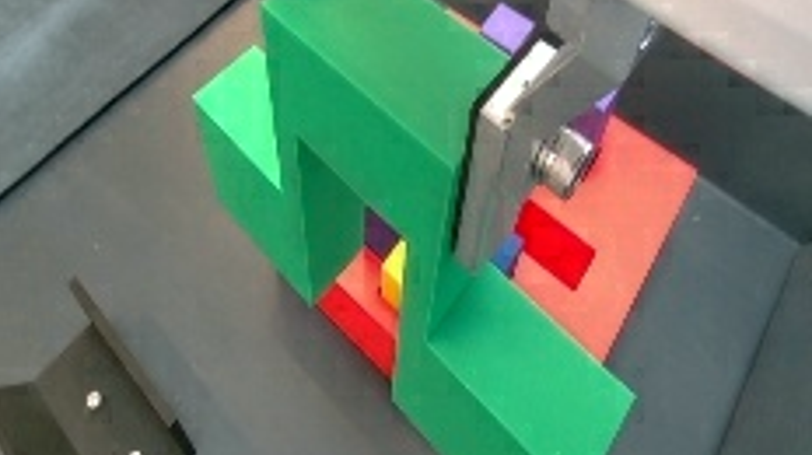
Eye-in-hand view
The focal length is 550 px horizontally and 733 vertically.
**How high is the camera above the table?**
37.2 cm

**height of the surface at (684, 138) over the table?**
2.0 cm

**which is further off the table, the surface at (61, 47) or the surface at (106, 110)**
the surface at (61, 47)

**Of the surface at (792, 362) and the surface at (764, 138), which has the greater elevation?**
the surface at (764, 138)

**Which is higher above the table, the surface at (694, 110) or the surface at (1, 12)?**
the surface at (1, 12)

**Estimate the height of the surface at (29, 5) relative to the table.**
6.8 cm

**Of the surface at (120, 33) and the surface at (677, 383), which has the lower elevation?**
the surface at (677, 383)

